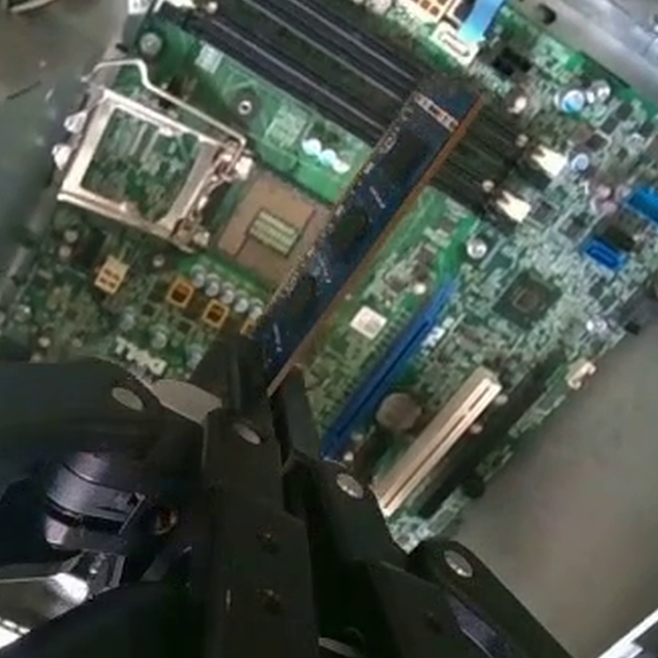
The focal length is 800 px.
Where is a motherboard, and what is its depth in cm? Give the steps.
Pixel: (558, 231)
Edges: (89, 95), (595, 373)
Size in pixels = sqrt((595 - 89)^2 + (373 - 95)^2) = 577 px
Actual size ≈ 24.7 cm
Distance from the camera = focal length * actual size / size in pixels = 800 * 24.7 / 577 = 34.2 cm
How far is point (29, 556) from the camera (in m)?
0.104
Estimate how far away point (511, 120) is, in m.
0.308
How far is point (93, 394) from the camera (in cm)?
11.1
